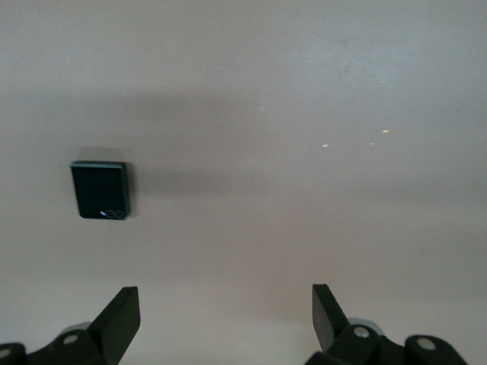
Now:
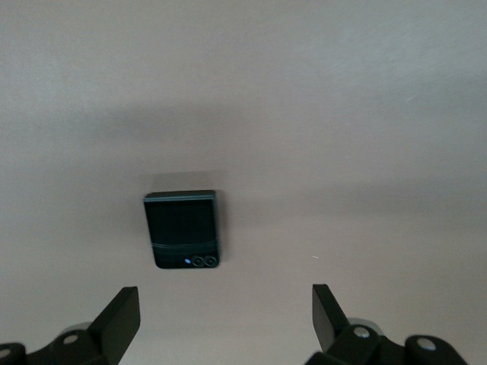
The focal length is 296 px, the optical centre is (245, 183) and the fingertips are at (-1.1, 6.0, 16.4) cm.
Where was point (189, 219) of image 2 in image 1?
[104, 182]
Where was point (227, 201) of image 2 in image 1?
[135, 171]
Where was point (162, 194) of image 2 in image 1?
[86, 162]
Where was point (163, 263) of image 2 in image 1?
[84, 214]
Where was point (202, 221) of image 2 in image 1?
[113, 184]
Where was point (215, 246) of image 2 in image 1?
[123, 204]
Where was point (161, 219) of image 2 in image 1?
[84, 181]
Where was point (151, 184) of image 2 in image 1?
[78, 154]
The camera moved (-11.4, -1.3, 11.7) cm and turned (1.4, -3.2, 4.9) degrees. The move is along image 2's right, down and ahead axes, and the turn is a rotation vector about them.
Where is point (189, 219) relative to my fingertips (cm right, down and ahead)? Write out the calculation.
Match in image 1: (104, 182)
Lens distortion: small
Without the rotation = (104, 182) rotated by (-1.4, 3.2, -4.9) degrees = (124, 200)
Parallax in x = 124 - 189 = -65 px
Pixels from centre = 124 - 245 = -121 px
Depth = (focal length · move right - pixels from centre · move ahead) / parallax = (296 · (-11.4) - (-121) · 11.7) / (-65) = (-3374.4 - (-1415.7)) / (-65) = -1958.7 / (-65) = 30.1 cm
Right of the camera = (x - centre x) · depth / focal length = (189 - 245) · 30.1 / 296 = -5.7 cm
Down from the camera = (y - centre y) · depth / focal length = (219 - 183) · 30.1 / 296 = 3.7 cm
From the fingertips = (right, down, depth) - fingertips = (-5.7, 3.7, 30.1) - (-1.1, 6.0, 16.4) = (-4.6, -2.3, 13.7) cm
Would the fingertips close on that exact spot? no
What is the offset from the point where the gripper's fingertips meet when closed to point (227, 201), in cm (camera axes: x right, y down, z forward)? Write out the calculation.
Match in image 1: (135, 171)
Lens distortion: small
Without the rotation = (135, 171) rotated by (-1.4, 3.2, -4.9) degrees = (153, 187)
Parallax in x = 153 - 227 = -74 px
Pixels from centre = 153 - 245 = -92 px
Depth = (focal length · move right - pixels from centre · move ahead) / parallax = (296 · (-11.4) - (-92) · 11.7) / (-74) = (-3374.4 - (-1076.4)) / (-74) = -2298 / (-74) = 31.1 cm
Right of the camera = (x - centre x) · depth / focal length = (227 - 245) · 31.1 / 296 = -1.9 cm
Down from the camera = (y - centre y) · depth / focal length = (201 - 183) · 31.1 / 296 = 1.9 cm
From the fingertips = (right, down, depth) - fingertips = (-1.9, 1.9, 31.1) - (-1.1, 6.0, 16.4) = (-0.8, -4.1, 14.7) cm
Would the fingertips close on that exact spot? no
